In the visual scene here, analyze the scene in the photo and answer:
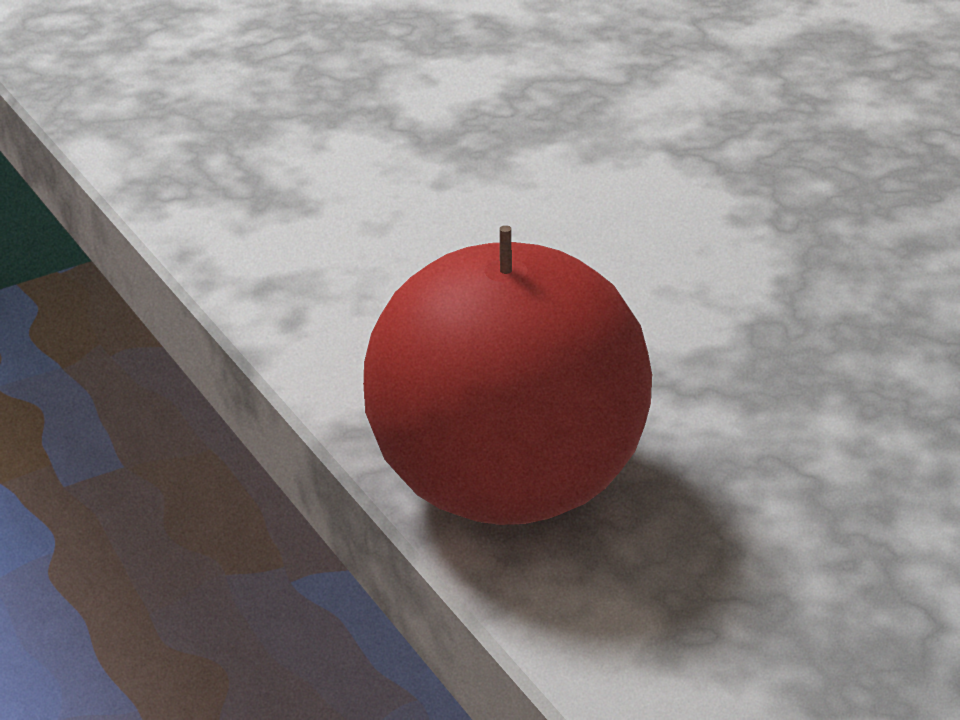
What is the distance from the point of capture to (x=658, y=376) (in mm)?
446

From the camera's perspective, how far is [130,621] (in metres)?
1.459

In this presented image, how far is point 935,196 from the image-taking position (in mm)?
513

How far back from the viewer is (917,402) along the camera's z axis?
0.435 meters

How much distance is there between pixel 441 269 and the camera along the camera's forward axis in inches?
15.15

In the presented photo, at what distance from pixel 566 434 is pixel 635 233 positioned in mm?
142

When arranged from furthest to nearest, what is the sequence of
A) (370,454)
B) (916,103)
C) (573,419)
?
(916,103), (370,454), (573,419)

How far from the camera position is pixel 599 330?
1.229 feet

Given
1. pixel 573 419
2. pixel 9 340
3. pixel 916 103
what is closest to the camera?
pixel 573 419

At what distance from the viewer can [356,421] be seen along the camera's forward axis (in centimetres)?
43.3

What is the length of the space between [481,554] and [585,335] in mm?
56

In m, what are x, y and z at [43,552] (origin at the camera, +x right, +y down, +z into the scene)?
(-0.363, 0.160, 1.529)

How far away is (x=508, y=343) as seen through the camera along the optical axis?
1.204 feet

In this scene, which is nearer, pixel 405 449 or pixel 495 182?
pixel 405 449

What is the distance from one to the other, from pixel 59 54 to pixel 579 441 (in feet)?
0.976

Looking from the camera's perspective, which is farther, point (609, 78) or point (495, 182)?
point (609, 78)

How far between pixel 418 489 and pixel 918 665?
10.8 cm

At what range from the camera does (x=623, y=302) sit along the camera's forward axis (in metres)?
0.388

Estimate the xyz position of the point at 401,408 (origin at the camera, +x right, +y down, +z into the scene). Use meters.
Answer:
(-0.016, 0.010, 0.375)

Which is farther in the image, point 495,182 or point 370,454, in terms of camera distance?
point 495,182

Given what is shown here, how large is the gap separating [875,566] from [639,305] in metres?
0.109

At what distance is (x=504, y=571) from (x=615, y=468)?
32mm

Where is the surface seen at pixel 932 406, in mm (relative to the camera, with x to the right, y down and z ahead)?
(107, 11, 434)
